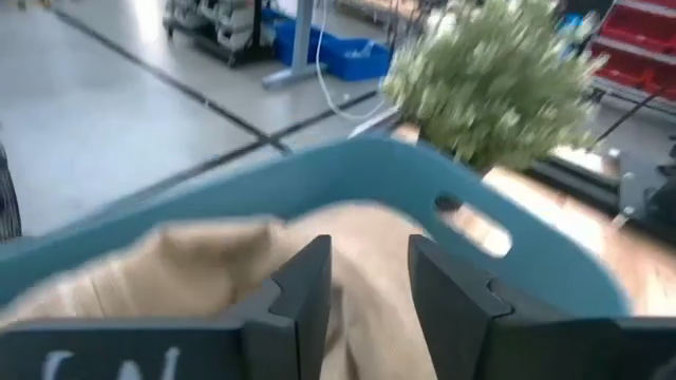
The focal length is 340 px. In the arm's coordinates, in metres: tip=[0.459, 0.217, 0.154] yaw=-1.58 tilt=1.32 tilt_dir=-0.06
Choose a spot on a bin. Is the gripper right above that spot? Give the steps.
Bin: pixel (388, 172)
Spot straight below the gripper: (351, 317)
Gap right in the picture: about 0.033 m
Gap up in the picture: about 0.133 m
Picture right, in the arm's axes = (cos(yaw), sin(yaw)) = (cos(-1.58), sin(-1.58)) = (-0.009, -1.000)
Picture up, in the arm's axes = (-sin(yaw), cos(yaw)) = (1.000, -0.009)
Move = gap right * picture right + gap up * picture up = 0.033 * (-0.009, -1.000) + 0.133 * (1.000, -0.009) = (0.133, -0.034) m
Target = tip + move = (0.459, 0.217) + (0.133, -0.034) = (0.592, 0.183) m
Length of the move = sqrt(0.133^2 + (-0.034)^2) = 0.137 m
Lined up (within 0.02 m)? 0.137 >= 0.02, so no
